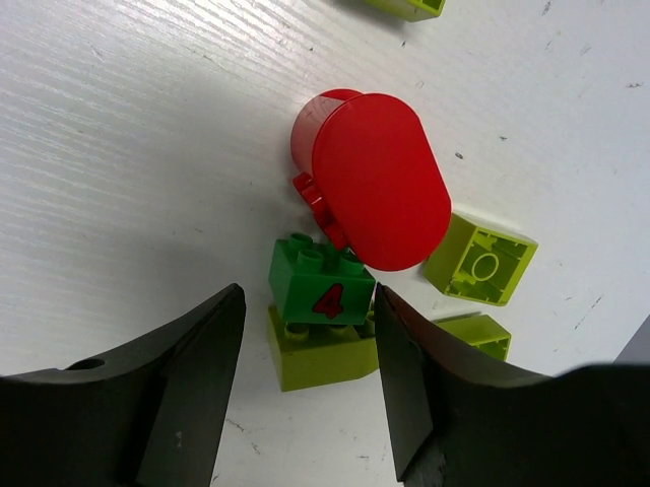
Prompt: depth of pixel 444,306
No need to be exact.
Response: 20 cm.

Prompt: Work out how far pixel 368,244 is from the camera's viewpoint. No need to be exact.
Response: The depth is 13 cm.

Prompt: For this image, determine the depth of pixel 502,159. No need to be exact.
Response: About 18 cm from the camera.

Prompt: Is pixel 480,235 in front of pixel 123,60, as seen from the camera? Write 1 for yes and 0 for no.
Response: 0

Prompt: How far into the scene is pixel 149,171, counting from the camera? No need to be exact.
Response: Somewhere near 14 cm.

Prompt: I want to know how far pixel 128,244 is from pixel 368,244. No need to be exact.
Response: About 9 cm.

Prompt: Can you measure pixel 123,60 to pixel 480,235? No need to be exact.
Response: Roughly 15 cm in a straight line.

